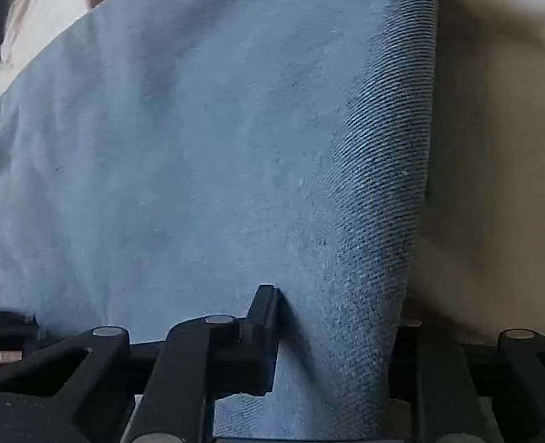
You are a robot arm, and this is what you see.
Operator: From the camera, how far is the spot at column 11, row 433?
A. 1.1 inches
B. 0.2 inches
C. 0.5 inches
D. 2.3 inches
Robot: D. 2.3 inches
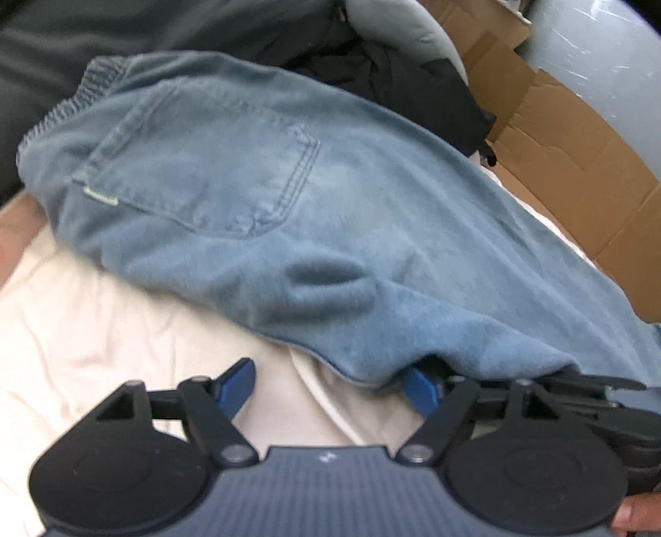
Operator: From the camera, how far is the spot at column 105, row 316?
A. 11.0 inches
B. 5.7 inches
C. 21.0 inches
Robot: B. 5.7 inches
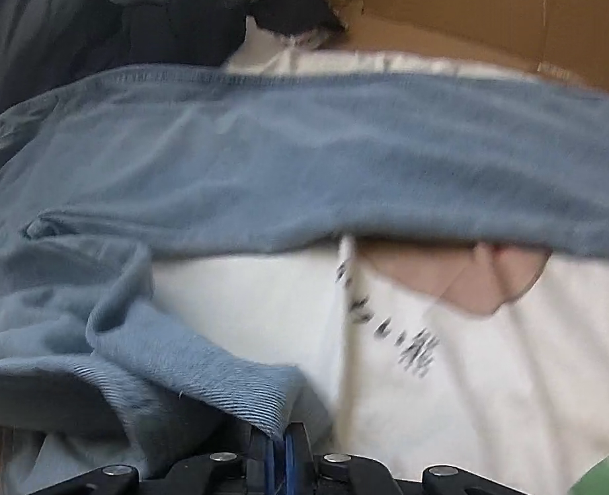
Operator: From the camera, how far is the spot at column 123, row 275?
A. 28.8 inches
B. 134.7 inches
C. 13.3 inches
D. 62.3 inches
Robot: C. 13.3 inches
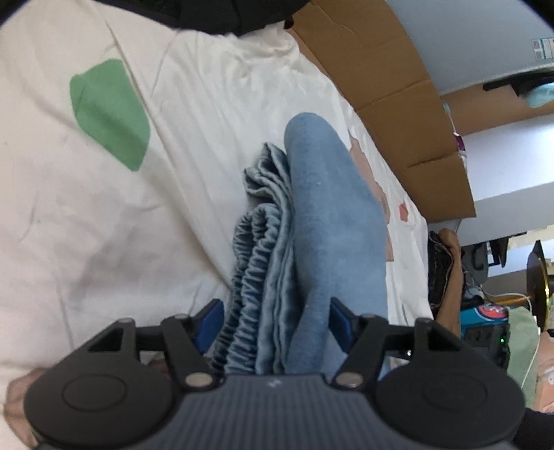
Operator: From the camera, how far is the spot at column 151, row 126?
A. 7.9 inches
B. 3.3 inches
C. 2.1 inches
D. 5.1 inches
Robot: D. 5.1 inches
